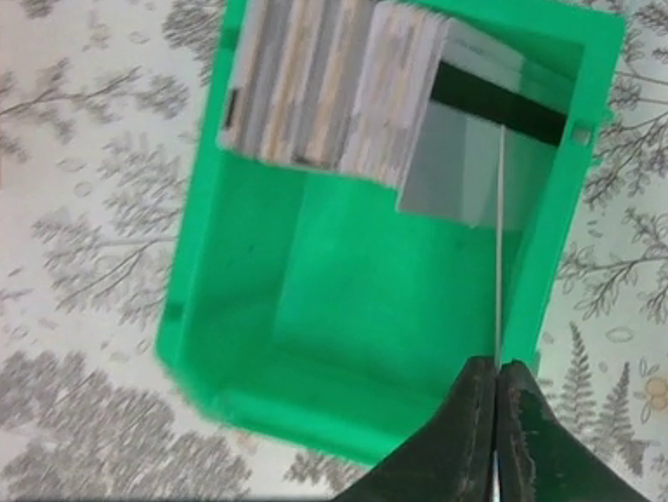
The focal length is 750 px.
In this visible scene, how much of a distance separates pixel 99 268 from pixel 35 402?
0.072 m

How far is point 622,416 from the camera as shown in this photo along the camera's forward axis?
0.293 meters

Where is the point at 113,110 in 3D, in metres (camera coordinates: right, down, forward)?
(-0.090, -0.059, 0.347)

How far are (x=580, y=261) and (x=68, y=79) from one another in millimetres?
230

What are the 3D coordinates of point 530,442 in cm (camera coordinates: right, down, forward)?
(2.5, 2.5, 9.4)

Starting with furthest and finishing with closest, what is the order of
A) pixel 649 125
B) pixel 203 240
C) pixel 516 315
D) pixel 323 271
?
pixel 323 271
pixel 649 125
pixel 203 240
pixel 516 315

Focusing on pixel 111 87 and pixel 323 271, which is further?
pixel 111 87

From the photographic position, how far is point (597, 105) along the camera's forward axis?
8.32 inches

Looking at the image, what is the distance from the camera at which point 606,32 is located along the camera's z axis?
0.209 m

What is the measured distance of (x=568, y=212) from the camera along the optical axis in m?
0.218

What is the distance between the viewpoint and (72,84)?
1.154 feet

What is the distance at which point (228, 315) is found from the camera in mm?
288

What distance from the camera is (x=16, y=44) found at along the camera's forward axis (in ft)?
1.173

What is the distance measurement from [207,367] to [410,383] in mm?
84

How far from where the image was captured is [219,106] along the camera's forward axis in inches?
9.71

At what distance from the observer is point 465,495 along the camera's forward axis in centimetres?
7.9

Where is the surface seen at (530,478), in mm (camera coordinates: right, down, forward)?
(22, 26, 83)

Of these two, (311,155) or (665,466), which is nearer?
(311,155)

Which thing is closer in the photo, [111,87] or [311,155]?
[311,155]

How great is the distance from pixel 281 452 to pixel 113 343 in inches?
3.52

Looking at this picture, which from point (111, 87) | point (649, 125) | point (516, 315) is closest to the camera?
point (516, 315)

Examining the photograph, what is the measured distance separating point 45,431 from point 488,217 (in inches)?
9.32

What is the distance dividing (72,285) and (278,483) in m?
0.126
